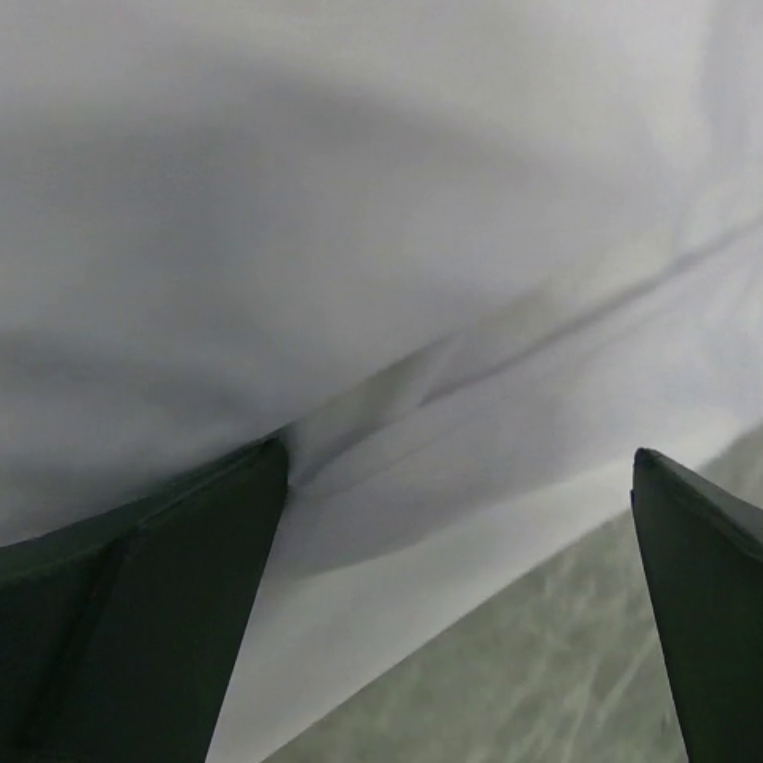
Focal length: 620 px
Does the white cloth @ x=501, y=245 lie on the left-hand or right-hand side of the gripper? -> right
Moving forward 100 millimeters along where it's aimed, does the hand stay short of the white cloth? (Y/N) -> N.
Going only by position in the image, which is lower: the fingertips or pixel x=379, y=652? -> Pixel x=379, y=652.
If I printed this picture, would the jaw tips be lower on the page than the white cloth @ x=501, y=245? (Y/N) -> Y.
